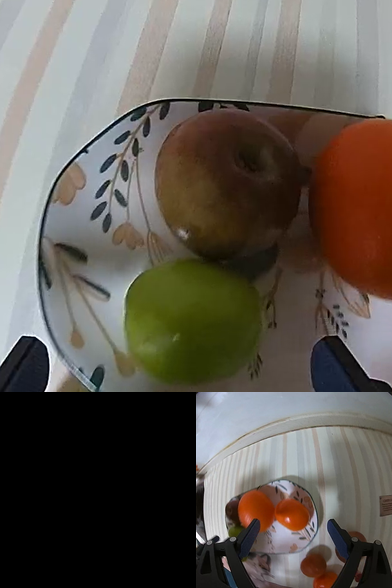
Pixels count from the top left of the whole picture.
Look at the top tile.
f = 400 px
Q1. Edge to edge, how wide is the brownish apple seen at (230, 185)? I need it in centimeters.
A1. 6.1 cm.

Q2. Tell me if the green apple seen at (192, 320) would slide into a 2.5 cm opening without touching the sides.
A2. Nope.

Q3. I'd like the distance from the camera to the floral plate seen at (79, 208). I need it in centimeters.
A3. 18.5 cm.

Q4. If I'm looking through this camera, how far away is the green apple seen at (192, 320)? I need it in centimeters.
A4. 14.5 cm.

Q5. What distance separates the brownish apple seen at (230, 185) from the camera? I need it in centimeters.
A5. 14.5 cm.

